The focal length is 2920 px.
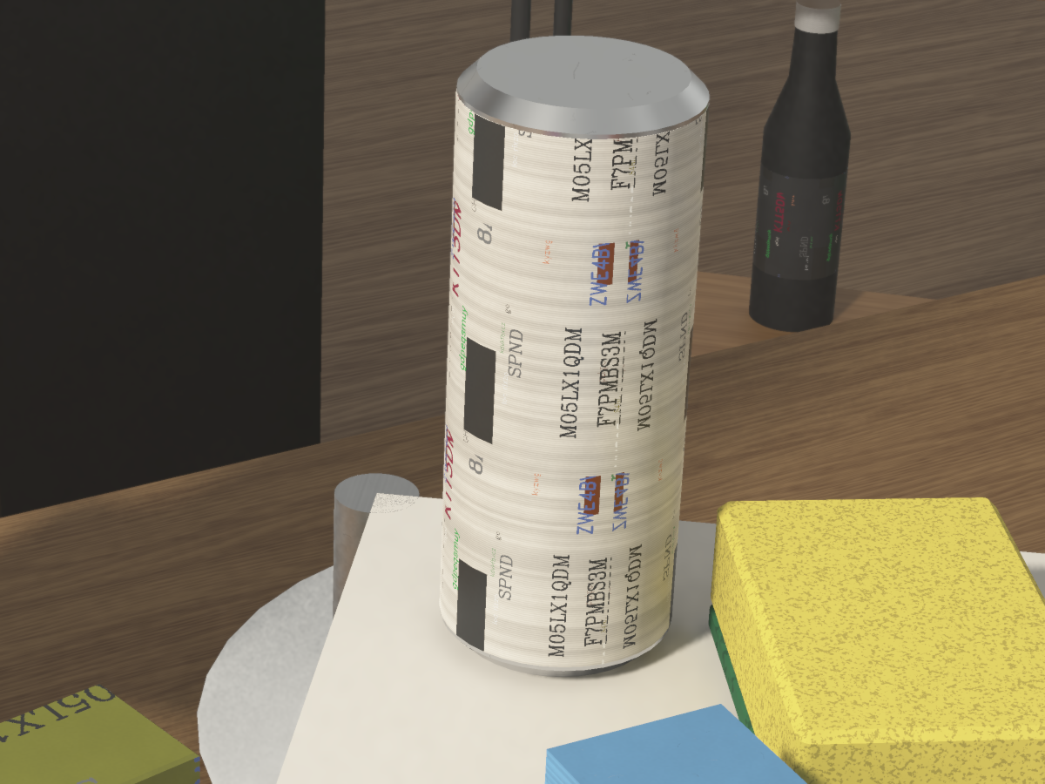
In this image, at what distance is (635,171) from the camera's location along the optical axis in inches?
23.32

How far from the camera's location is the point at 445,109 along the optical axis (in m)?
4.058

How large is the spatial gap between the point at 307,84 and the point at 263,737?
1.472 m

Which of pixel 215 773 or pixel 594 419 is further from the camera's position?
pixel 215 773

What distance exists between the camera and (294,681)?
0.985m

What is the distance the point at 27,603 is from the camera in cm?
105.3

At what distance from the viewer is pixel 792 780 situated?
542mm

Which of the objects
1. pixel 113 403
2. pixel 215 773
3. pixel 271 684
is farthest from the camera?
pixel 113 403

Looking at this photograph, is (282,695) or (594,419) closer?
(594,419)

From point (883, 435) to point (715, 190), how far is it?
2641mm

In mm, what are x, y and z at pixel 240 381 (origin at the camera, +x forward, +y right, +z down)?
(2456, -237, -9)

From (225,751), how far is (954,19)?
12.189ft

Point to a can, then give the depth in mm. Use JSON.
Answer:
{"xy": [569, 349], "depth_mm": 608}

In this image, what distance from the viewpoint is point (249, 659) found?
3.231ft

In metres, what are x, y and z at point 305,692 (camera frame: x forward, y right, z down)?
(0.983, -0.073, 0.101)

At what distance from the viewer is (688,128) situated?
23.53 inches

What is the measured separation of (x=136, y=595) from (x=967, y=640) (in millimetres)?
513

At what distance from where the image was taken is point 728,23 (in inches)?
174.94
